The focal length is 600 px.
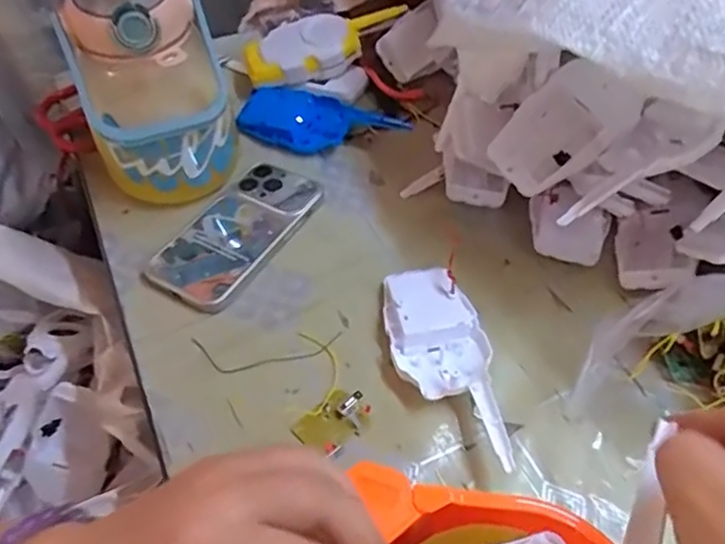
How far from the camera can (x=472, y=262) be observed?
46.3 cm

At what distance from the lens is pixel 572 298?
1.446 ft

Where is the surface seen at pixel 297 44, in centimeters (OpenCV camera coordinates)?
(-6.1, -21.6, 57.5)

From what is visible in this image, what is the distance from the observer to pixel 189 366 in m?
0.41

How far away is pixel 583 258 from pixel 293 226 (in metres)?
0.23

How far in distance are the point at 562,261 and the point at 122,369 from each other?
0.36 metres

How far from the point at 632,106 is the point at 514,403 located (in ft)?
0.69

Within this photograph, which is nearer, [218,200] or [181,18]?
[181,18]

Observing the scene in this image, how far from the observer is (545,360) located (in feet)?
1.34

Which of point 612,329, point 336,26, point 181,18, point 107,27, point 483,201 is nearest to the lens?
point 612,329

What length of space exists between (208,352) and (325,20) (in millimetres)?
349

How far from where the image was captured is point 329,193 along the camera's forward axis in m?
0.51

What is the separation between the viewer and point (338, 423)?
1.250 ft

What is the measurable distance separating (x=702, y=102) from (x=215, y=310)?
330 mm

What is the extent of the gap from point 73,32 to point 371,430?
326mm

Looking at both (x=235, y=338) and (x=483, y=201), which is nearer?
(x=235, y=338)

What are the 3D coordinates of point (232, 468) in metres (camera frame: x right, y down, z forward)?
(-0.048, 0.073, 0.224)

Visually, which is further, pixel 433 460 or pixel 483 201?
pixel 483 201

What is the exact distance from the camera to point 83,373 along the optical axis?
1.858 ft

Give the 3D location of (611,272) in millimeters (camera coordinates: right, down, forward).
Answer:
(187, 1, 446)

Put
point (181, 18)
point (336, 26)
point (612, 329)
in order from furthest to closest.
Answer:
point (336, 26)
point (181, 18)
point (612, 329)

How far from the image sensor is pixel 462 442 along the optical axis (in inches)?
14.61

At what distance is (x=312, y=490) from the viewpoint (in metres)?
0.21
